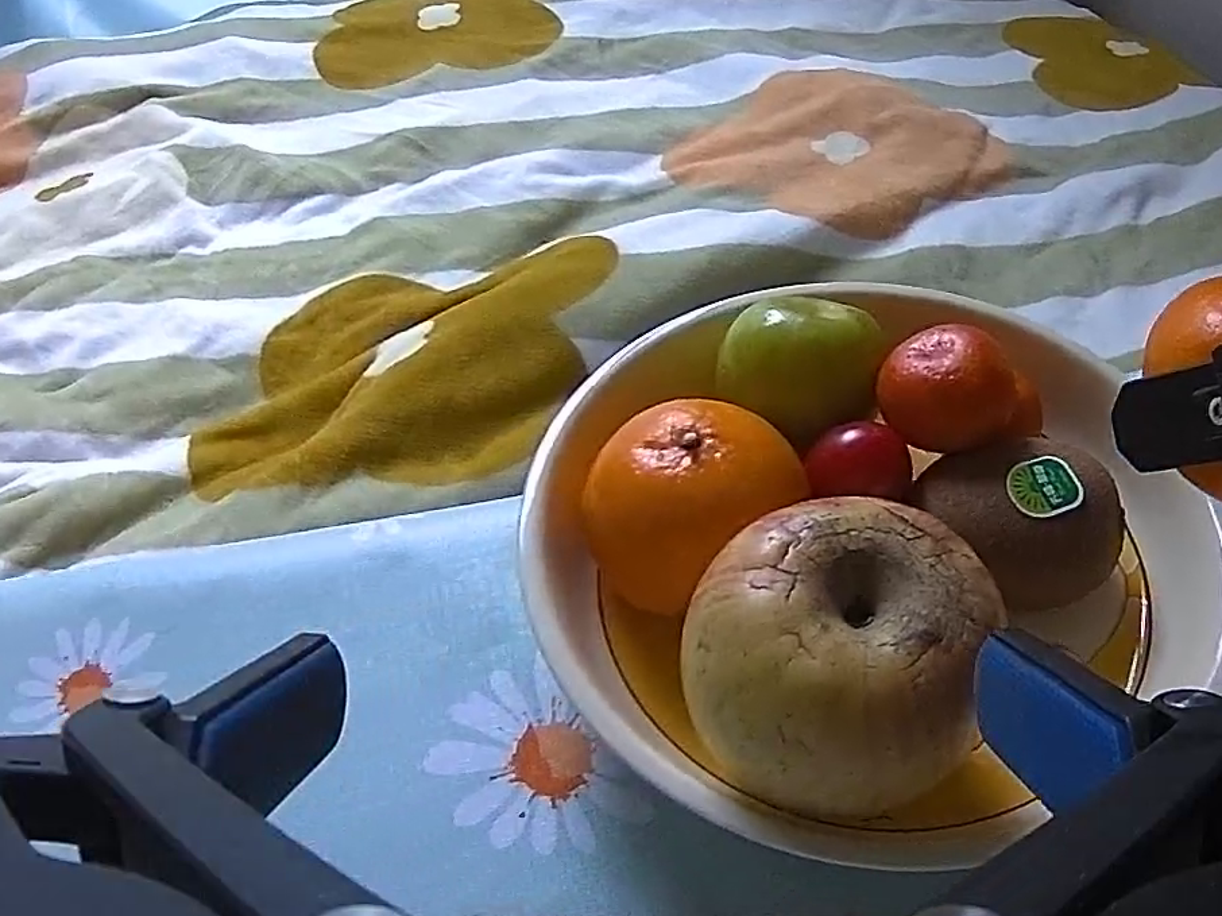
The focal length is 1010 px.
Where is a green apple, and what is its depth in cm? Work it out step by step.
Location: (797, 359)
Endpoints: (719, 350), (873, 391)
Apparent span = sqrt((873 - 719)**2 + (391 - 350)**2) = 159 px
Actual span ~ 4.6 cm
Depth = focal length * actual span / apparent span = 1010 * 4.6 / 159 = 29.2 cm
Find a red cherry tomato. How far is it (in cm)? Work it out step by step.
Location: (858, 456)
Endpoints: (805, 457), (911, 461)
Apparent span = sqrt((911 - 805)**2 + (461 - 457)**2) = 106 px
Actual span ~ 2.9 cm
Depth = focal length * actual span / apparent span = 1010 * 2.9 / 106 = 27.6 cm
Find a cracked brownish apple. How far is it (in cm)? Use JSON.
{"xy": [835, 626], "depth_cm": 19.9}
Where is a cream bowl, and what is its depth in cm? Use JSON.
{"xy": [1164, 626], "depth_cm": 25.3}
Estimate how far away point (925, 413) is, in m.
0.269
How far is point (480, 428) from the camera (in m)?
0.586
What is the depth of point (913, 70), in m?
0.937
